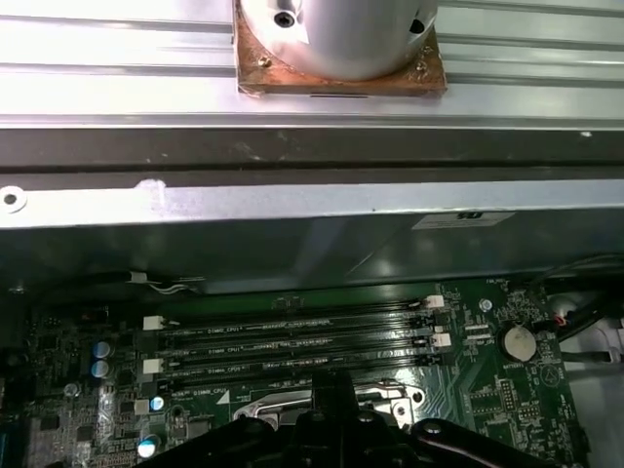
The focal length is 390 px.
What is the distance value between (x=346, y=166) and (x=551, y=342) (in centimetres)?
22.3

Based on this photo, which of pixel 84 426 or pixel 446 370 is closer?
pixel 84 426

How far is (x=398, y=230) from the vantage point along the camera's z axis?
0.127 metres

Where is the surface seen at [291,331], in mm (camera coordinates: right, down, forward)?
(-10, 51, 210)

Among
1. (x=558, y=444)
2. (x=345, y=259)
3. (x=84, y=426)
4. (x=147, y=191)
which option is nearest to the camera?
(x=147, y=191)

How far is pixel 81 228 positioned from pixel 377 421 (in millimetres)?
91

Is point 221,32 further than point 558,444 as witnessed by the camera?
Yes

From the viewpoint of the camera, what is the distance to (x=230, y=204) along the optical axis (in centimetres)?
7.1

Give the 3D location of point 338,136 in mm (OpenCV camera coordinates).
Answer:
(6, -20, 77)

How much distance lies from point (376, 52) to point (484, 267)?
0.160 m

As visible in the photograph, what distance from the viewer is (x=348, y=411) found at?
117mm

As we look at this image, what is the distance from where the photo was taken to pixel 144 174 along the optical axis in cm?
7.1

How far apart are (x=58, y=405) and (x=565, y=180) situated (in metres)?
0.225

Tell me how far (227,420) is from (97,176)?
162 mm

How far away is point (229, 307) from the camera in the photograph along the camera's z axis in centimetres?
20.9

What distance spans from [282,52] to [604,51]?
0.289m

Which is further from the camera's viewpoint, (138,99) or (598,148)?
(138,99)

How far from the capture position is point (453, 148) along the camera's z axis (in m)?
0.080

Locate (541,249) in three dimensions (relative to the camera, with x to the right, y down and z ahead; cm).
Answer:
(10.7, 0.5, 17.7)

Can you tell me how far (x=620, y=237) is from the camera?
174mm

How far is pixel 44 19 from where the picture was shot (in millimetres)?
269

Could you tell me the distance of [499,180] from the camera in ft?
0.267

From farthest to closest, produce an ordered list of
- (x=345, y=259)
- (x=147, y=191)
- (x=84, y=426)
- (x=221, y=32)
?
(x=221, y=32) > (x=84, y=426) > (x=345, y=259) > (x=147, y=191)
